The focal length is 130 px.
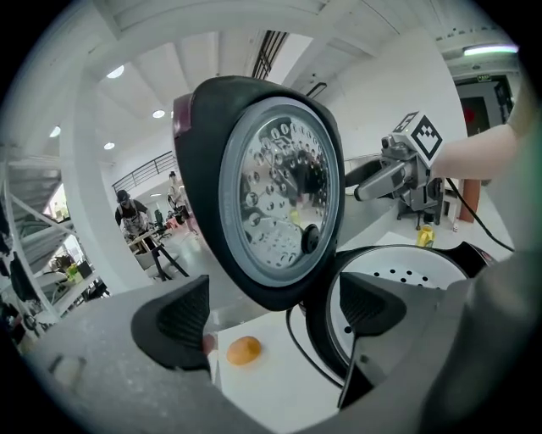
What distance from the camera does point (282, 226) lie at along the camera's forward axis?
13.4cm

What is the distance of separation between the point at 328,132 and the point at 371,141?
106.07 inches

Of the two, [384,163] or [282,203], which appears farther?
[384,163]

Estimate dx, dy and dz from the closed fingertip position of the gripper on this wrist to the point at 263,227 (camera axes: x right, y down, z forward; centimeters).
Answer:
(-1.6, -4.1, 0.4)

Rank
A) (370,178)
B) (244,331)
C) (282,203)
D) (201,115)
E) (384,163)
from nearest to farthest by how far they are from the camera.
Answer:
(201,115)
(282,203)
(370,178)
(384,163)
(244,331)

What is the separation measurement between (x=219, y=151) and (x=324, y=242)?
214 mm

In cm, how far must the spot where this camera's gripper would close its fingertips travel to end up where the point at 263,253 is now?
2.3

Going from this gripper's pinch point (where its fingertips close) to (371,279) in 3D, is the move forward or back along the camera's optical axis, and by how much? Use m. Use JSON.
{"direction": "back", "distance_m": 0.052}

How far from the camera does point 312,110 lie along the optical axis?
0.441ft

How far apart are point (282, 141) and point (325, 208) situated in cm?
14.4

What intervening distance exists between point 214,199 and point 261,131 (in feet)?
0.217

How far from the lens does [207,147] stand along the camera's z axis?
0.198 feet

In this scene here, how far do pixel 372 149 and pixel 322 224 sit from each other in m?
2.728

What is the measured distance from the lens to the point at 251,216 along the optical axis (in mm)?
102

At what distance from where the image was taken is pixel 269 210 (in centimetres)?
11.9

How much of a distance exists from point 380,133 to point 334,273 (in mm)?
2720

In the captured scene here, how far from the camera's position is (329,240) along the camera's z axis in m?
0.226

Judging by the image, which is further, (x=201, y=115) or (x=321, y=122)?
(x=321, y=122)

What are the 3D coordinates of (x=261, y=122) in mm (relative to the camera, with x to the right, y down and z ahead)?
(-9, -70, 86)

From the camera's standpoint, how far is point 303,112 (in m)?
0.125

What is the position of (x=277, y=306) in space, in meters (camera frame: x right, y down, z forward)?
(0.005, 0.101, 0.120)

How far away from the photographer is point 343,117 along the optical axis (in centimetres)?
205.1

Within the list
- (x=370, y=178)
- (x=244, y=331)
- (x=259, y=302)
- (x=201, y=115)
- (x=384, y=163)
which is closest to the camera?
(x=201, y=115)

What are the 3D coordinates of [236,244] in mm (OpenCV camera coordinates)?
(-25, 22, 85)

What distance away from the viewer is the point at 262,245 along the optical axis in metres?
0.114

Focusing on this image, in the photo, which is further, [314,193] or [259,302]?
[314,193]

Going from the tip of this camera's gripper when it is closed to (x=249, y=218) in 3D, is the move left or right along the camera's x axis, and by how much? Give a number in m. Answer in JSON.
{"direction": "left", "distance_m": 0.027}
